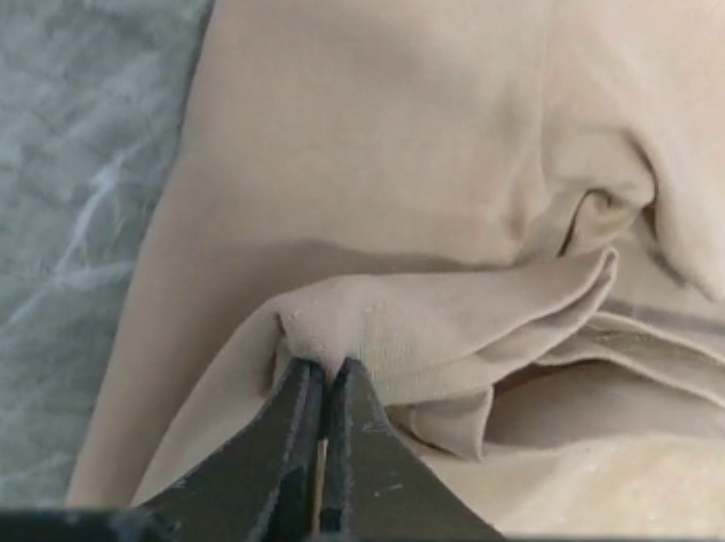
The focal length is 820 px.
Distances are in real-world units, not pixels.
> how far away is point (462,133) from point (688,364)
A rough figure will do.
94 mm
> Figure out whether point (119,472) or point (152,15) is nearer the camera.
point (152,15)
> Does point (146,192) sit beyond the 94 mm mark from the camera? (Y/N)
Y
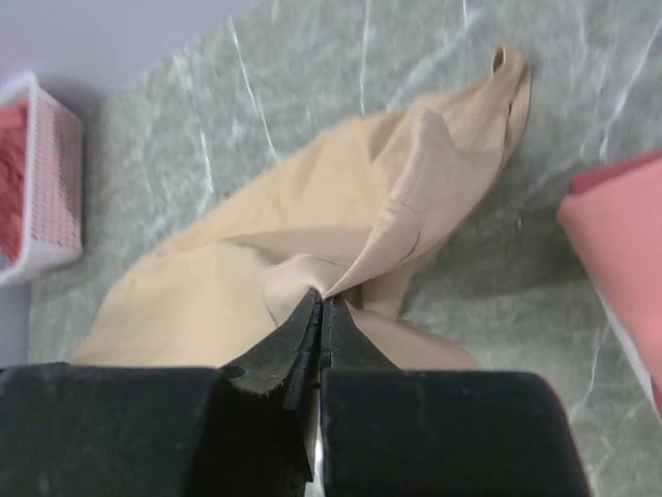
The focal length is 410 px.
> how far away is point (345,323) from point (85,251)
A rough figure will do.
734 mm
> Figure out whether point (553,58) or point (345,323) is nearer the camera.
point (345,323)
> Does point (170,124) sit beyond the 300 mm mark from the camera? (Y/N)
Y
